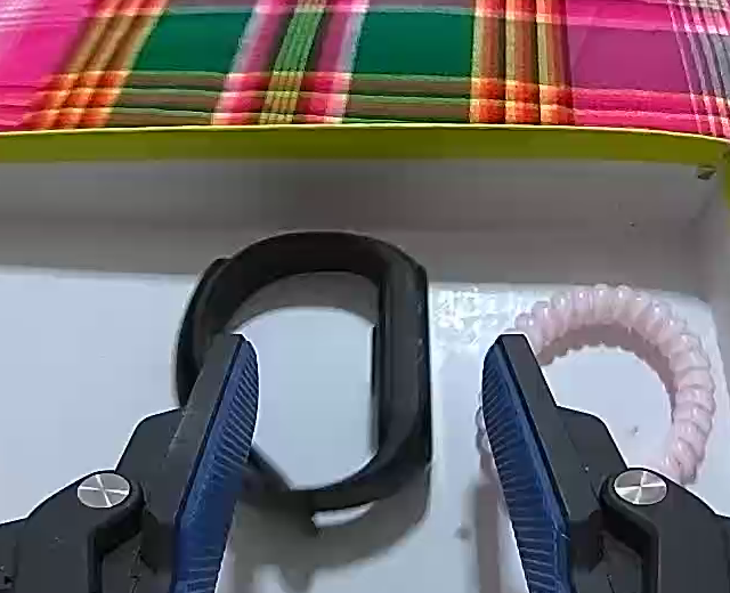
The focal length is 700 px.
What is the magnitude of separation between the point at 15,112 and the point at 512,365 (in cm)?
19.1

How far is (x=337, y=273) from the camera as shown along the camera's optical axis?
0.17m

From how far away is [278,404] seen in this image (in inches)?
6.09

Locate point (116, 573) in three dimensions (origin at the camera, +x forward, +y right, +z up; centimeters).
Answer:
(7.5, -2.9, -3.3)

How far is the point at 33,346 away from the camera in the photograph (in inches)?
6.51

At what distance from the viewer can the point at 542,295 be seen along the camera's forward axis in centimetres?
16.3

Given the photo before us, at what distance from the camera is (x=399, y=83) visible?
0.20 metres

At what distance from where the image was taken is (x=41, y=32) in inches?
9.27

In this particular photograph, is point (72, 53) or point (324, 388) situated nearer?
point (324, 388)

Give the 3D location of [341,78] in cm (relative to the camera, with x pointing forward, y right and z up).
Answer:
(20.7, -0.7, 6.6)

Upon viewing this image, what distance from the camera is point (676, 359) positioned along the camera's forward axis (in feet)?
0.48

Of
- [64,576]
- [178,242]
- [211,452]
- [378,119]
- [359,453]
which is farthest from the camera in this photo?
[378,119]

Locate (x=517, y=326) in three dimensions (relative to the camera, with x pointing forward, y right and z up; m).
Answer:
(0.153, 0.034, -0.007)

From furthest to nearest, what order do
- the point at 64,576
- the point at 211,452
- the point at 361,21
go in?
the point at 361,21 > the point at 211,452 > the point at 64,576

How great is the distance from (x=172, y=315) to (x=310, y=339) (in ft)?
0.12

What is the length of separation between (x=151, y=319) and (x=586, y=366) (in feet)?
0.34

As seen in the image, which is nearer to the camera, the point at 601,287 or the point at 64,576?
the point at 64,576

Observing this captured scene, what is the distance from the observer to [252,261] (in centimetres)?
16.0

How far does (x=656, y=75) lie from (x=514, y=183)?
3.26 inches

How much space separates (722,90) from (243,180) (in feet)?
0.49

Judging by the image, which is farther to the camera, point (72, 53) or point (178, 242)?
point (72, 53)

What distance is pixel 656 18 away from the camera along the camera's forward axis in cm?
21.2
